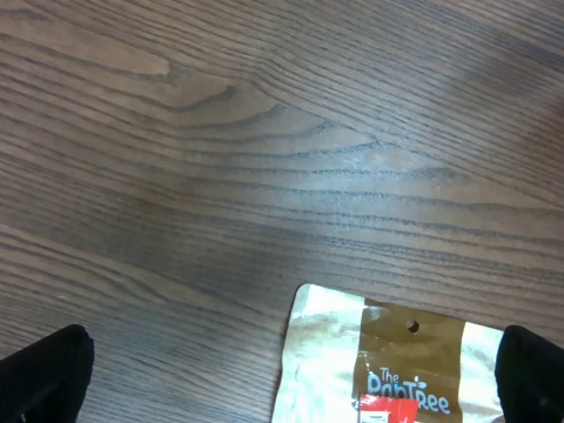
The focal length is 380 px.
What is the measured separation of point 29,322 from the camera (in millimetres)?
234

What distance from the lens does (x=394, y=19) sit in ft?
0.776

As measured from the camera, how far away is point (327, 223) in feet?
0.793

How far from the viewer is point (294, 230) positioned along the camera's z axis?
0.790ft

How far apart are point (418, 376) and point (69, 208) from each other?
0.797ft

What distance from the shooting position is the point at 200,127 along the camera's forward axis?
0.766 feet

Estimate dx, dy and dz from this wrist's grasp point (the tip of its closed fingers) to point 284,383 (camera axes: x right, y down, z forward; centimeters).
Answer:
(0.1, 7.7, 14.9)

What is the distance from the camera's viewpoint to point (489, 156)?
0.806 feet

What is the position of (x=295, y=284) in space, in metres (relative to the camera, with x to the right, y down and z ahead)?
(0.009, 0.047, 0.243)

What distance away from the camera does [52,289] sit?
9.21 inches

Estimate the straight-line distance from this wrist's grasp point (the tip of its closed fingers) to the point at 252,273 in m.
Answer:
0.147

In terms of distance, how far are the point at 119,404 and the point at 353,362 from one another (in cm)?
15.1

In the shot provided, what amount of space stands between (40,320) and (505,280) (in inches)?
11.81

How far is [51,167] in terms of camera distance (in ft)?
0.754

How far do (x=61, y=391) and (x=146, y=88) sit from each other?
7.42 inches

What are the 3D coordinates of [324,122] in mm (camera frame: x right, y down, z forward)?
(27, -55, 238)

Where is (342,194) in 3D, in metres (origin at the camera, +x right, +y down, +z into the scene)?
(0.038, -0.011, 0.241)

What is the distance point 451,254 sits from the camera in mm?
248

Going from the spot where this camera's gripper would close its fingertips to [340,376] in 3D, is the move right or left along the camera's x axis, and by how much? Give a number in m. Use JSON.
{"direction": "right", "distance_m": 0.036}

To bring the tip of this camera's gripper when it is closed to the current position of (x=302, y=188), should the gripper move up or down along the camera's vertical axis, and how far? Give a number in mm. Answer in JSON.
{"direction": "up", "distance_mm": 48}

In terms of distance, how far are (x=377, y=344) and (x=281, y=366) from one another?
0.064 m

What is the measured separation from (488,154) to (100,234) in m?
0.251
